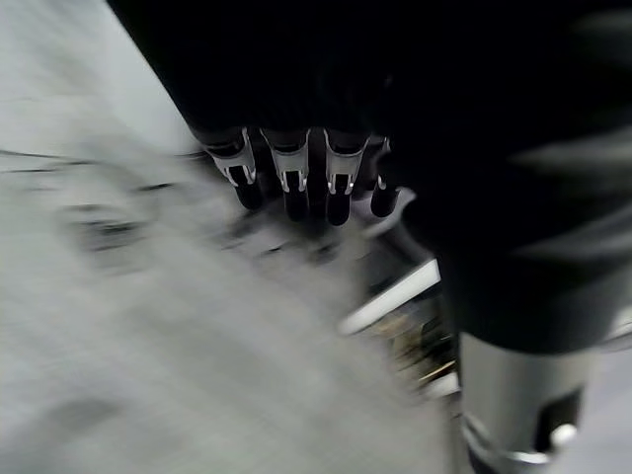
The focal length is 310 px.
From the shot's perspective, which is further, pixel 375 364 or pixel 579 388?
pixel 375 364

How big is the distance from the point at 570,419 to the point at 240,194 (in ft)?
0.517

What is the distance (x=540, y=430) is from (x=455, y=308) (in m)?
0.036

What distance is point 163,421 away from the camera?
519mm

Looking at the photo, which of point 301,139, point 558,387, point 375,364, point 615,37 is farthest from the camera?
point 375,364

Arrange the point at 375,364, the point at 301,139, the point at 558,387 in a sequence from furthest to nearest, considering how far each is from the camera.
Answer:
the point at 375,364 → the point at 301,139 → the point at 558,387

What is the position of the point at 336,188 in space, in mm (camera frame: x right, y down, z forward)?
(7, -37, 168)

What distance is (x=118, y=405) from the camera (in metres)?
0.497

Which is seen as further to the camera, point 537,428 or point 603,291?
point 537,428

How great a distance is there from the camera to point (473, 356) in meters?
0.072

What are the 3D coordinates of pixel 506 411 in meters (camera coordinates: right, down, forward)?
(0.043, 0.037, 0.074)

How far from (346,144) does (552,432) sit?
10.9 cm

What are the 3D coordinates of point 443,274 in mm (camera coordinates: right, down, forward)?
(27, 4, 71)

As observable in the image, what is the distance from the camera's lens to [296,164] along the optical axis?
6.06 inches

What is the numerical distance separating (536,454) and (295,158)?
138 millimetres

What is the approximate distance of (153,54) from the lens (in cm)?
6.1

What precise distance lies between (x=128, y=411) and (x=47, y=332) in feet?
0.593

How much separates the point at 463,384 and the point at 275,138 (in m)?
0.109

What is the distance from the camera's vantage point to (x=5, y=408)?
42.5 cm

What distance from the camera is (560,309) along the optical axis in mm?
54

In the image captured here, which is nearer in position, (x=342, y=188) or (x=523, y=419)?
(x=523, y=419)

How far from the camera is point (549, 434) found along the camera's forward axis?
0.249ft

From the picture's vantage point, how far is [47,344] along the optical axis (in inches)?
19.23
